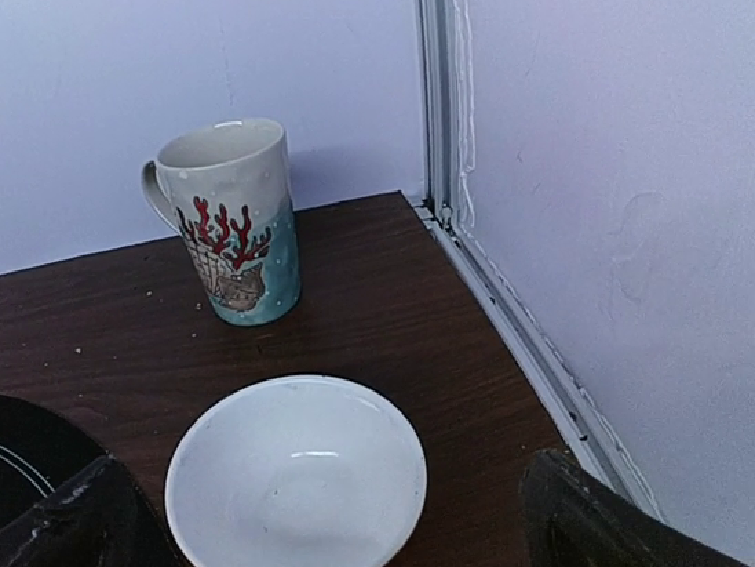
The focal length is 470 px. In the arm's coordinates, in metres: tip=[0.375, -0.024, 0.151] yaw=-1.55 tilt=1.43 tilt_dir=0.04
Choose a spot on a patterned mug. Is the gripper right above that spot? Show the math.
Patterned mug: at (218, 182)
Where the gripper would land: below the image
Error right in the image ≈ -0.067 m
Error up in the image ≈ 0.208 m
Image right, in the arm's axes = (cos(yaw), sin(yaw)) = (cos(-1.55), sin(-1.55)) = (0.021, -1.000)
Image up, in the arm's axes = (-sin(yaw), cos(yaw)) = (1.000, 0.021)
Move = error right × image right + error up × image up = -0.067 × (0.021, -1.000) + 0.208 × (1.000, 0.021) = (0.207, 0.071) m
Target = tip + move = (0.375, -0.024) + (0.207, 0.071) = (0.582, 0.047) m
Length of the move = √(0.207² + 0.071²) = 0.219 m
Lined up (within 0.02 m)? 0.219 ≥ 0.02, so no
